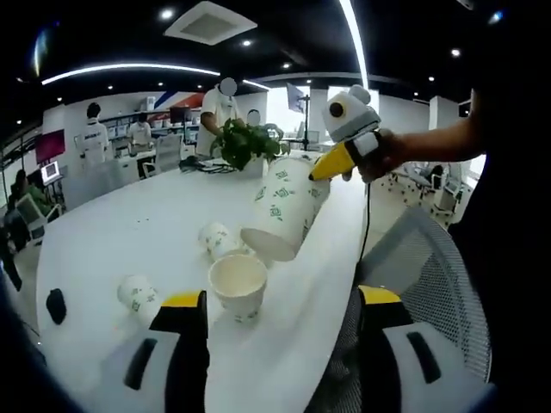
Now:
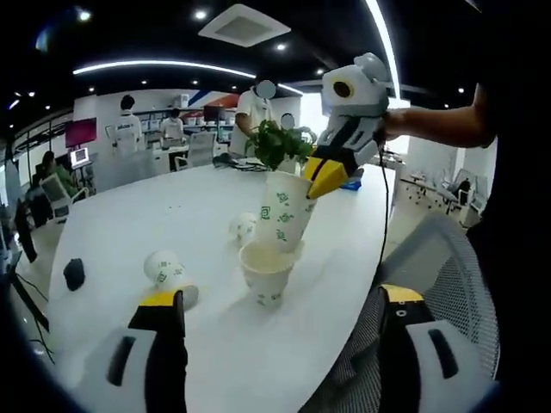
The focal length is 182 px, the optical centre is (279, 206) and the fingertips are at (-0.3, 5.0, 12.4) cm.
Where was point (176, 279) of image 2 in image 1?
[149, 306]
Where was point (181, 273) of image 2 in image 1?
[153, 299]
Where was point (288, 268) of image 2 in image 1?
[262, 286]
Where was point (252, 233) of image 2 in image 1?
[222, 246]
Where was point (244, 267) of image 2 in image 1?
[215, 289]
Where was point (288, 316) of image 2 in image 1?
[269, 331]
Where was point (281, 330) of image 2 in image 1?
[264, 347]
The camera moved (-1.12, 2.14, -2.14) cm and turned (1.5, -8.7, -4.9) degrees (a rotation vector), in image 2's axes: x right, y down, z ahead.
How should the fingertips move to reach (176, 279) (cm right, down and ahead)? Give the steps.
In image 1: (149, 306)
Lens distortion: too large to triangulate
Estimated depth ≈ 21.4 cm
Right of the camera ≈ -14.6 cm
Down from the camera ≈ 10.3 cm
Offset = (right, down, depth) − fingertips = (-14.6, 10.3, 21.4) − (-0.3, 5.0, 12.4) = (-14.3, 5.3, 9.0) cm
Is that point where the fingertips would close? no
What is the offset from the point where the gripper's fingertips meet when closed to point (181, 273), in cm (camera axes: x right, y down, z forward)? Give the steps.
In image 1: (153, 299)
Lens distortion: too large to triangulate
Estimated depth ≈ 22.9 cm
Right of the camera ≈ -14.6 cm
Down from the camera ≈ 9.9 cm
Offset = (right, down, depth) − fingertips = (-14.6, 9.9, 22.9) − (-0.3, 5.0, 12.4) = (-14.3, 4.9, 10.5) cm
Is that point where the fingertips would close? no
